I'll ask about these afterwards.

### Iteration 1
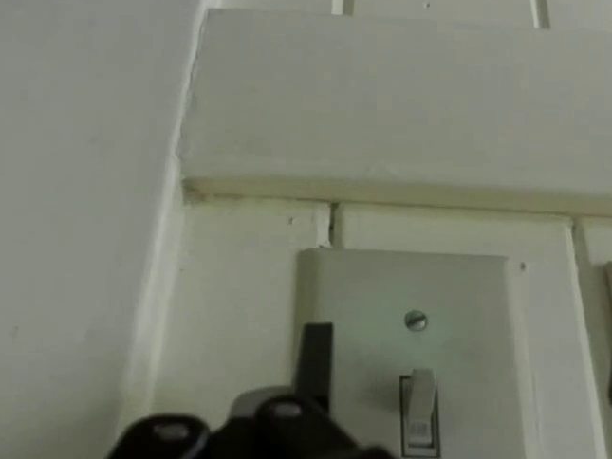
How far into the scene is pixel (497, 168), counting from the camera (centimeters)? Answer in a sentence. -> In this image, the depth of pixel (497, 168) is roughly 22.5 cm.
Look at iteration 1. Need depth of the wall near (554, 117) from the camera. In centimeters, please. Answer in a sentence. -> The wall near (554, 117) sits 23.7 cm from the camera.
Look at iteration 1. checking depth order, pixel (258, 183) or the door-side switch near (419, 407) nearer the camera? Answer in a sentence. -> Of the two, pixel (258, 183) and the door-side switch near (419, 407), the one nearest the camera is the door-side switch near (419, 407).

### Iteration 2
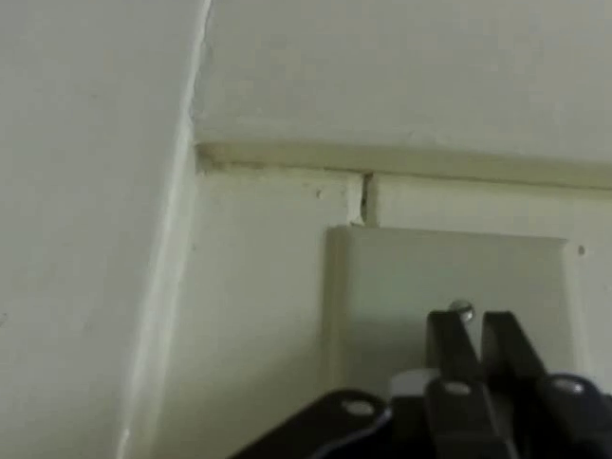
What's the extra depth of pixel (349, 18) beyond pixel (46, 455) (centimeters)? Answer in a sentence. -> The distance from the camera to pixel (349, 18) exceeds that to pixel (46, 455) by 6.7 cm.
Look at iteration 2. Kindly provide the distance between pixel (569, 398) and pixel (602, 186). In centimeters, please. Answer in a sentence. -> Measured point to point, pixel (569, 398) and pixel (602, 186) are 10.3 cm apart.

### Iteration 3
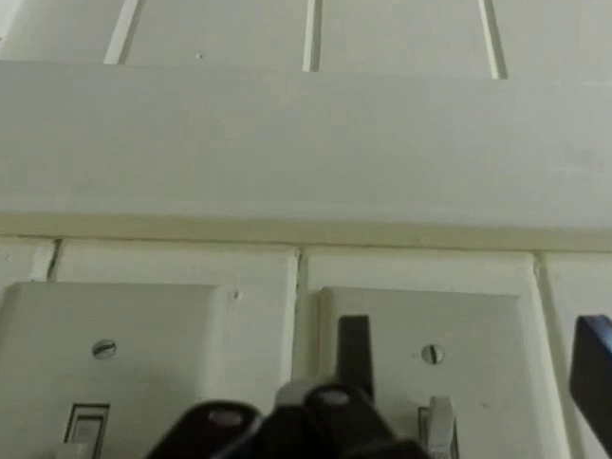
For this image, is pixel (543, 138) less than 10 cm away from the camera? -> no
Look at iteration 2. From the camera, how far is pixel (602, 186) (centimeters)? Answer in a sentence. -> In camera coordinates, pixel (602, 186) has a depth of 20.3 cm.
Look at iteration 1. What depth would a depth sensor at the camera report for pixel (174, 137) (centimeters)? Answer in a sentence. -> The range from the camera to pixel (174, 137) is 22.7 cm.
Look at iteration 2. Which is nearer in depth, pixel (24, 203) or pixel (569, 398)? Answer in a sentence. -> Of pixel (24, 203) and pixel (569, 398), the camera is closer to pixel (569, 398).
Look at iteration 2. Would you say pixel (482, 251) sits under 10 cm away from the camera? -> no
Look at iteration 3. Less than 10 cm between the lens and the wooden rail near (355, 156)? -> no
